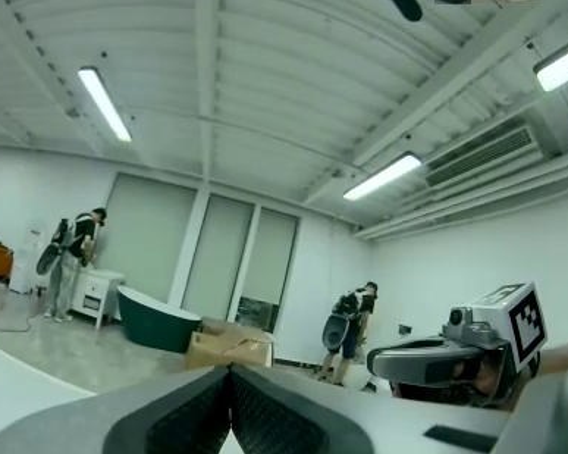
Input: Work out which of the point at (217, 172) and the point at (231, 80) is closer to the camera.
Output: the point at (231, 80)
Input: distance from camera to the point at (62, 88) (cm)? Round it.
Output: around 159 centimetres
Input: Let me check the distance from the point at (217, 172) to the point at (160, 290). Answer in cm. Round it.
Output: around 211 centimetres
Input: Is the camera more than 400 centimetres away from the point at (84, 315)?
Output: no
Input: If you stretched a string from the point at (84, 315) straight to the point at (62, 88), how long would it be (cm)? Round it.
Output: around 313 centimetres
Input: Let me know the depth of the point at (237, 318). Answer in cm. Round it.
Output: around 338 centimetres
Input: Depth to the point at (96, 127), please. Answer in cm. Round it.
Output: around 241 centimetres
